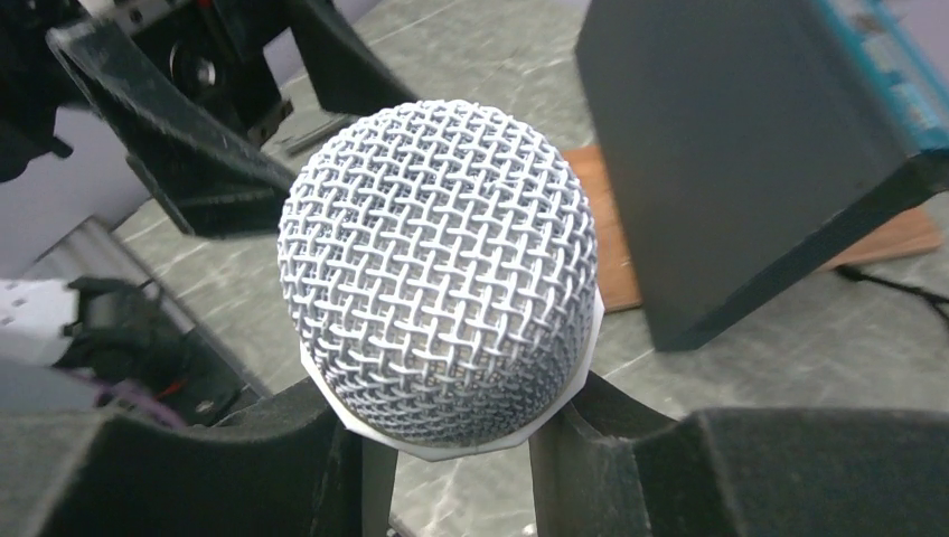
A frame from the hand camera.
> If the image were rotated a full 360 degrees, which side would the wooden board @ x=908, y=235 be on, right or left?
right
> Moving the wooden board @ x=908, y=235 the least distance sideways to touch a side border, which border, left or right, would it touch?
right
